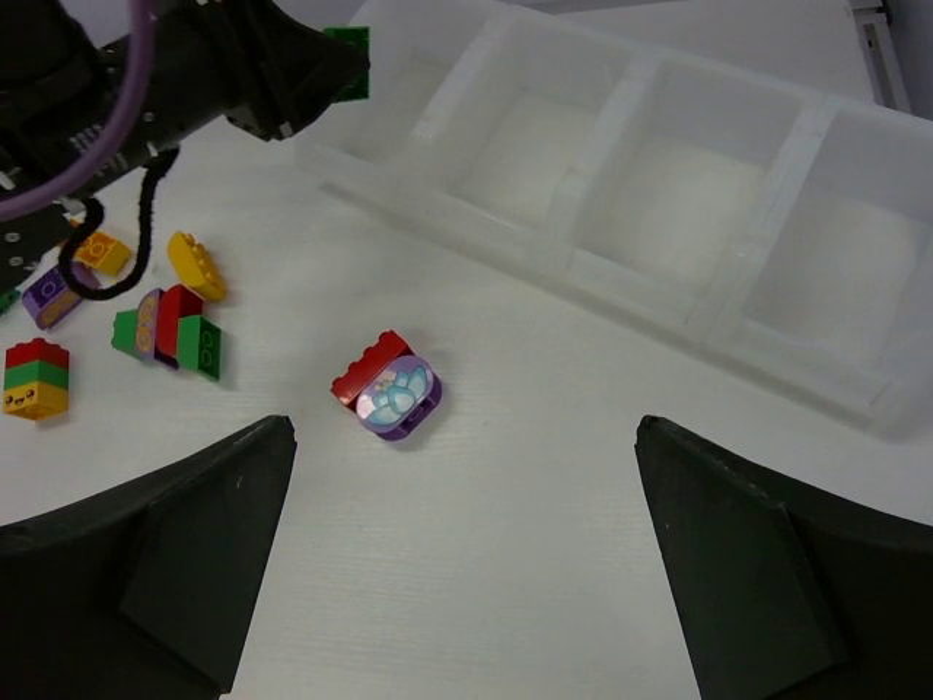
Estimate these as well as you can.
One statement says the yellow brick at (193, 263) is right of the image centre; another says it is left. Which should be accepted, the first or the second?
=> the second
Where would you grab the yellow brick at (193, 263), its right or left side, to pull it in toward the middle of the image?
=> right
